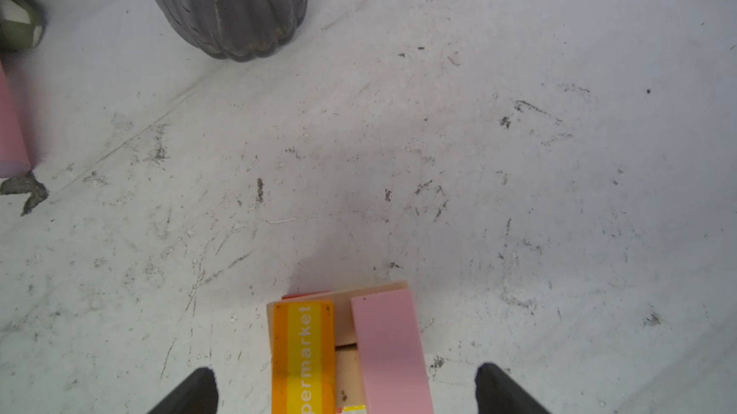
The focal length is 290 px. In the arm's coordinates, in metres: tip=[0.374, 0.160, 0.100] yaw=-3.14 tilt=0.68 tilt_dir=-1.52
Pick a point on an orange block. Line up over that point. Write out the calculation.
Orange block: at (304, 373)
Spot straight below the gripper: (343, 345)
Error right in the image ≈ -0.018 m
Error up in the image ≈ -0.009 m
Image right, in the arm's axes = (cos(yaw), sin(yaw)) = (cos(-3.14), sin(-3.14)) = (-1.000, -0.002)
Image up, in the arm's axes = (-sin(yaw), cos(yaw)) = (0.002, -1.000)
Move = error right * image right + error up * image up = -0.018 * (-1.000, -0.002) + (-0.009) * (0.002, -1.000) = (0.018, 0.009) m
Target = tip + move = (0.374, 0.160) + (0.018, 0.009) = (0.392, 0.169) m
Length of the move = sqrt(0.018^2 + 0.009^2) = 0.02012 m
Lined up to begin with (within 0.02 m)? 0.02012 >= 0.02, so no
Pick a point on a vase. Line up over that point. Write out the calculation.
Vase: at (231, 8)
Spot straight below the gripper: (343, 345)
Error right in the image ≈ -0.067 m
Error up in the image ≈ 0.179 m
Image right, in the arm's axes = (cos(yaw), sin(yaw)) = (cos(-3.14), sin(-3.14)) = (-1.000, -0.002)
Image up, in the arm's axes = (-sin(yaw), cos(yaw)) = (0.002, -1.000)
Move = error right * image right + error up * image up = -0.067 * (-1.000, -0.002) + 0.179 * (0.002, -1.000) = (0.067, -0.179) m
Target = tip + move = (0.374, 0.160) + (0.067, -0.179) = (0.441, -0.019) m
Length of the move = sqrt(0.067^2 + (-0.179)^2) = 0.191 m
Lined up to begin with (within 0.02 m)? 0.191 >= 0.02, so no
